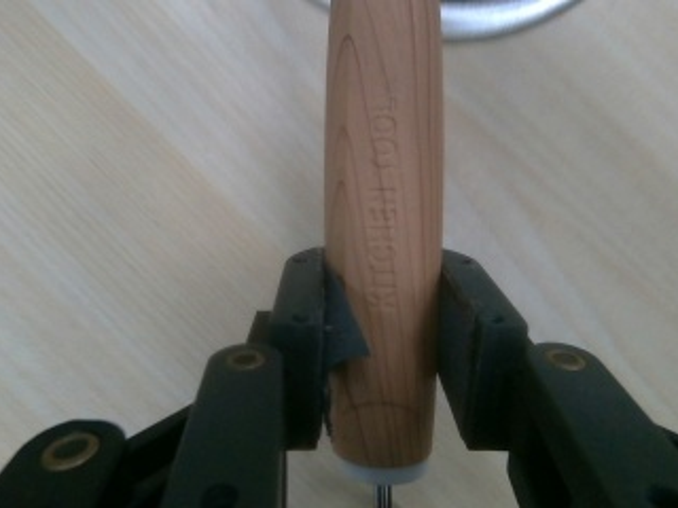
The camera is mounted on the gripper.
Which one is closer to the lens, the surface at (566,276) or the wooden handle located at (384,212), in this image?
the wooden handle located at (384,212)
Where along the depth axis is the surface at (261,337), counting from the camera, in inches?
3.1 inches
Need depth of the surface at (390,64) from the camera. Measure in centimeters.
8.4 centimeters
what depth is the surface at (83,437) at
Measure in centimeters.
5.8 centimeters
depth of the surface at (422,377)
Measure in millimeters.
93 millimeters
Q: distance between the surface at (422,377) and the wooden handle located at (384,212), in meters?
0.034 meters
